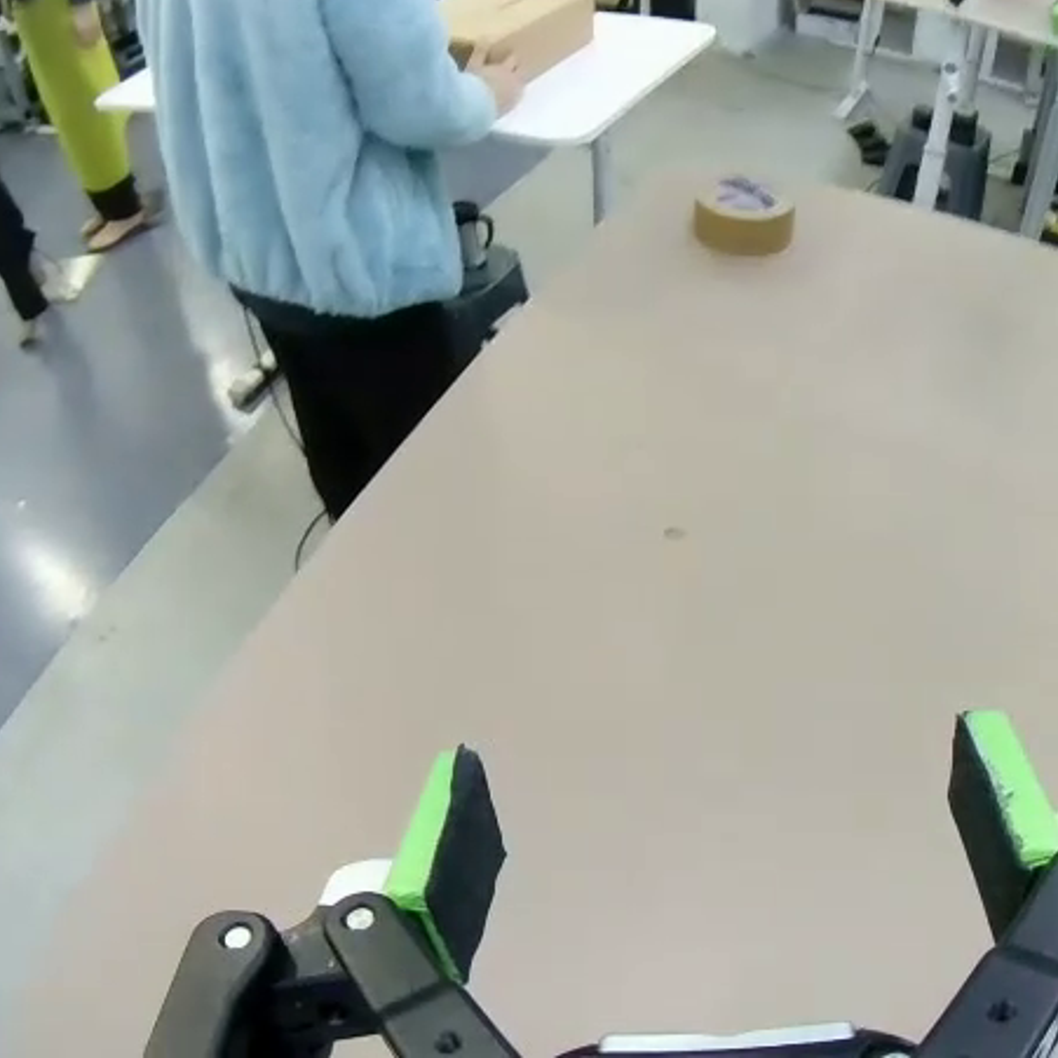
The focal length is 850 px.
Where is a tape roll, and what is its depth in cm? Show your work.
Position in the image: (744, 219)
Opposite edges: (695, 215), (794, 215)
Apparent span = 794 − 695 = 99 px
Actual span ≈ 10.3 cm
Depth = focal length × actual span ÷ apparent span = 850 × 10.3 ÷ 99 = 88.4 cm
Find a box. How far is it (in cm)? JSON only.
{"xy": [536, 24], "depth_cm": 119.6}
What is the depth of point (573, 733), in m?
0.517
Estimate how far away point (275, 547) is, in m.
1.723
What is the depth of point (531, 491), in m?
0.647
